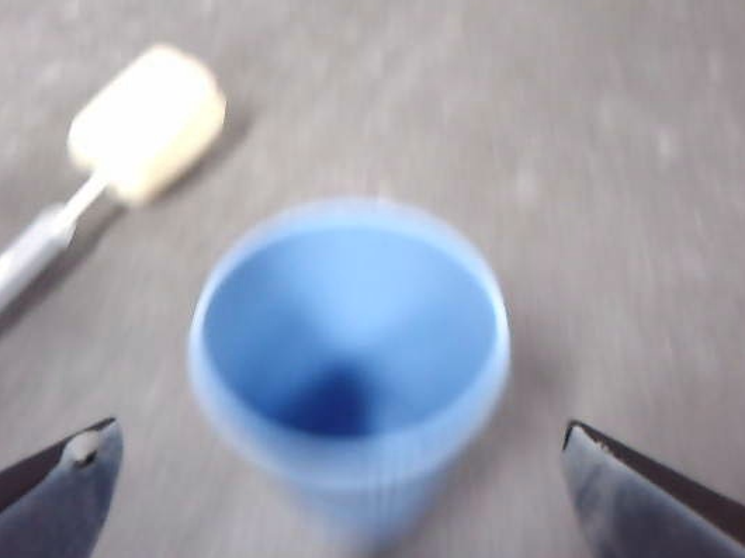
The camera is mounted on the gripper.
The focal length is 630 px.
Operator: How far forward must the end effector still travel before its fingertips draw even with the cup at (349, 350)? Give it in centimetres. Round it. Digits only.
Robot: 8
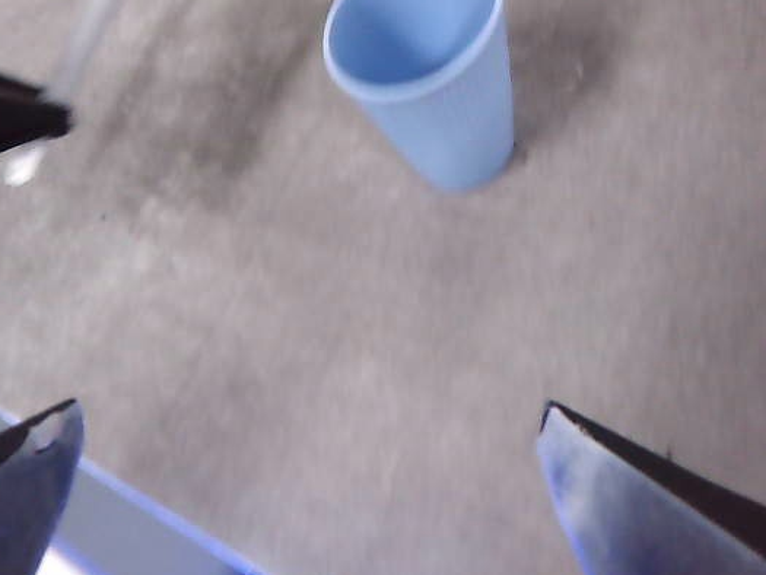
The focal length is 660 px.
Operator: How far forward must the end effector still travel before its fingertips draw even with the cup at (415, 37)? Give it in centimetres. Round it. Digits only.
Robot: 25
